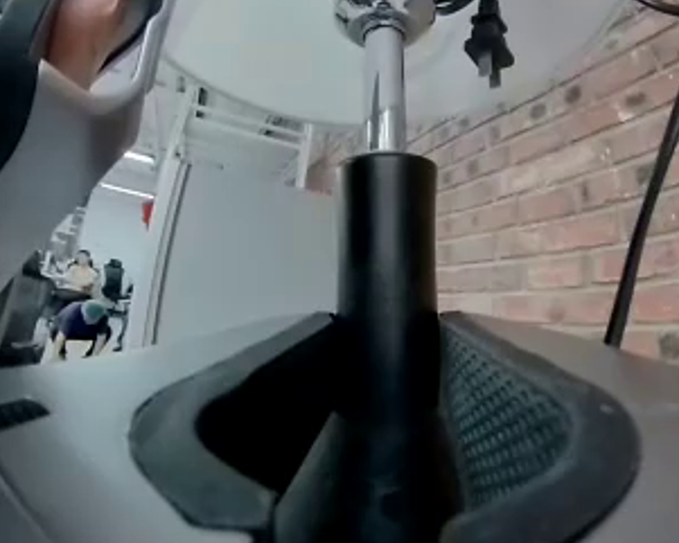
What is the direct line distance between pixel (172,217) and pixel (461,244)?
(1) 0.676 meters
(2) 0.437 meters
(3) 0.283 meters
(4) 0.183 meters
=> 1
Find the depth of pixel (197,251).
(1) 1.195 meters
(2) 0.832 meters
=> 2
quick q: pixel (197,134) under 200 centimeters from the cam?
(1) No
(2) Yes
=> 2
